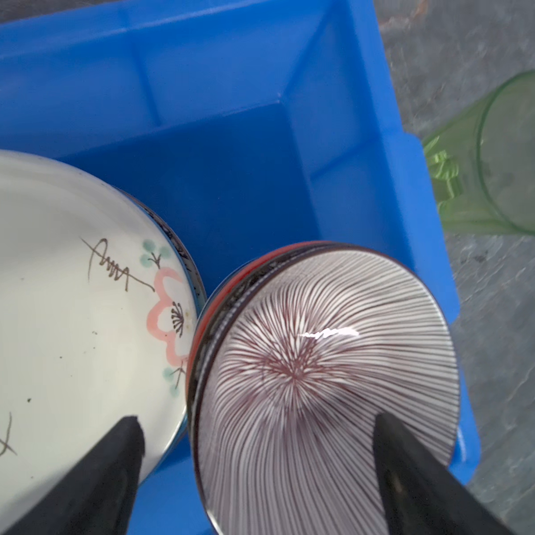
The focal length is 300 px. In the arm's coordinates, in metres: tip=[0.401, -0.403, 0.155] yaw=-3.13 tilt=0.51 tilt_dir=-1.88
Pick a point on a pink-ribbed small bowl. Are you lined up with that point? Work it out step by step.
Pink-ribbed small bowl: at (318, 361)
Going straight down, the gripper lands at: (232, 385)
Gap right in the image ≈ 0.049 m
Gap up in the image ≈ 0.002 m
Image right, in the arm's axes = (cos(yaw), sin(yaw)) = (cos(-3.13), sin(-3.13)) = (-1.000, -0.012)
Image up, in the arm's axes = (-sin(yaw), cos(yaw)) = (0.012, -1.000)
Move = gap right × image right + gap up × image up = 0.049 × (-1.000, -0.012) + 0.002 × (0.012, -1.000) = (-0.049, -0.003) m
Target = tip + move = (0.401, -0.403) + (-0.049, -0.003) = (0.352, -0.406) m
Length of the move = √((-0.049)² + (-0.003)²) = 0.049 m
Lined up (within 0.02 m)? 0.049 ≥ 0.02, so no
